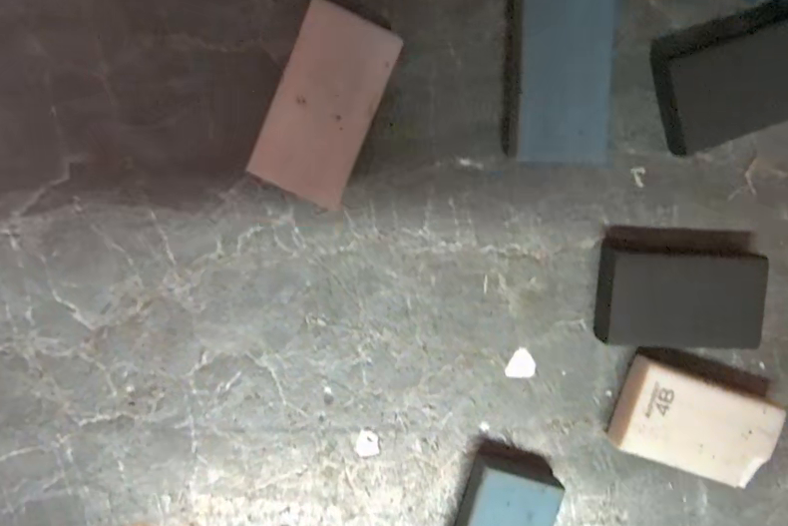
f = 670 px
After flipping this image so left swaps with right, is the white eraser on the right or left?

Left.

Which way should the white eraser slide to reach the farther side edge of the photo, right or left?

Left.

